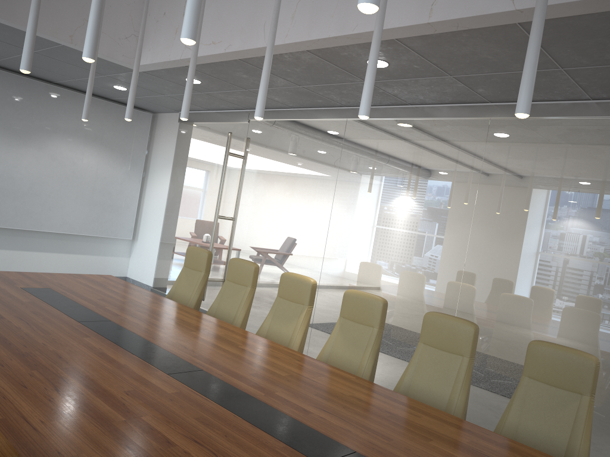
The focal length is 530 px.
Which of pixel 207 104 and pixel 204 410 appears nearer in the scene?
pixel 204 410

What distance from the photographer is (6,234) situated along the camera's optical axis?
8844 mm

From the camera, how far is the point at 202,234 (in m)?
8.97

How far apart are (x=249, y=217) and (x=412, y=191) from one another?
9.50 feet

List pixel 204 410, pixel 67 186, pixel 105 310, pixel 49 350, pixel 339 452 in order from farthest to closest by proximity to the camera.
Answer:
pixel 67 186, pixel 105 310, pixel 49 350, pixel 204 410, pixel 339 452

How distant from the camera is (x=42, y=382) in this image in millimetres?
2680

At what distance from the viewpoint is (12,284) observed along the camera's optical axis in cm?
484

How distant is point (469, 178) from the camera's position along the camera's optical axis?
5821 mm

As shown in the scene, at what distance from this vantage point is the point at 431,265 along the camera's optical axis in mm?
6022

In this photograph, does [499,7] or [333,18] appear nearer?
[499,7]

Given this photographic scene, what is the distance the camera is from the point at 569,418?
327cm

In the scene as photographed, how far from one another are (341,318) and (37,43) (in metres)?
5.02

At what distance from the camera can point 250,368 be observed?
11.6 feet

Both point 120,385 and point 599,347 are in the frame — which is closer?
point 120,385

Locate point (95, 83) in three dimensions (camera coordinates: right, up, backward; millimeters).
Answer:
(-3318, 2301, -8348)

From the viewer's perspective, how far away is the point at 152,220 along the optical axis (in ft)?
33.2

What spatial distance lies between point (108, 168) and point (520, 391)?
27.4 feet

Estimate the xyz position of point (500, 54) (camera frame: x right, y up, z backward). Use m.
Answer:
(1.57, 1.40, -4.24)

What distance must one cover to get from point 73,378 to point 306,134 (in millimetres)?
5354

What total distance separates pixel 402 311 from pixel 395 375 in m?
0.75

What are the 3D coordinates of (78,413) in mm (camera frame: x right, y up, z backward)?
(-1030, -840, -2400)

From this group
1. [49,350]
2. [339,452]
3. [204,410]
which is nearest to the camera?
[339,452]

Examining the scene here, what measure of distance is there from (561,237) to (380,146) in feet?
8.04
